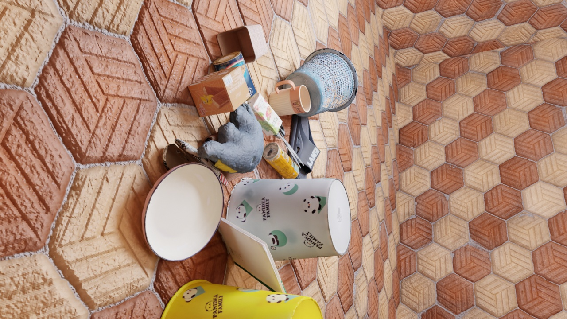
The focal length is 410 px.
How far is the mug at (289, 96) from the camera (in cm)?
124.5
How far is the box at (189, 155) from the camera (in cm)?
84.0
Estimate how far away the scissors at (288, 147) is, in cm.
123.6
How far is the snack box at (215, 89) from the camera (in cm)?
92.5
